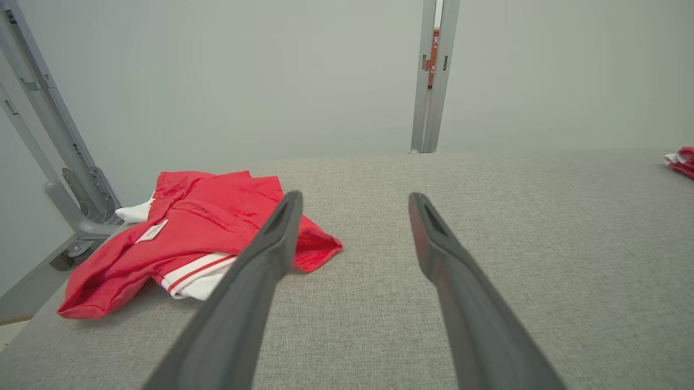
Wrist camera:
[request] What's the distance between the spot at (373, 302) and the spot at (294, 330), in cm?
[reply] The distance is about 6.6 centimeters.
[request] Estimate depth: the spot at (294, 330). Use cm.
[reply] 20.3 centimeters, roughly.
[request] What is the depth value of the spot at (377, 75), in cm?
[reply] Estimated at 67.8 centimeters.
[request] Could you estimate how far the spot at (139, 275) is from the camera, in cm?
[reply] It's roughly 21.3 centimeters from the lens.
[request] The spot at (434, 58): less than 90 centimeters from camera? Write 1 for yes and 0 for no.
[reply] 1
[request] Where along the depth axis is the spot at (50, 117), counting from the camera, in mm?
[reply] Around 671 millimeters.
